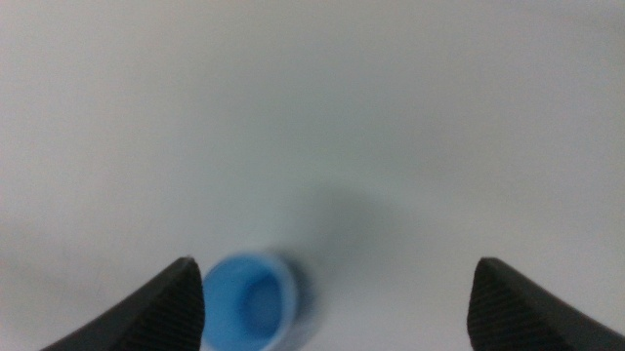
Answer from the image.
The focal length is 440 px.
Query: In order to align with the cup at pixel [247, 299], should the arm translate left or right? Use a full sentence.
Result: With the gripper as reference, the cup at pixel [247, 299] sits to the left.
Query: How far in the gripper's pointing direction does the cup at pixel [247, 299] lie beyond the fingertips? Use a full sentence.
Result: The cup at pixel [247, 299] lies ahead of the gripper tips, along the gripper axis, by 8 in.
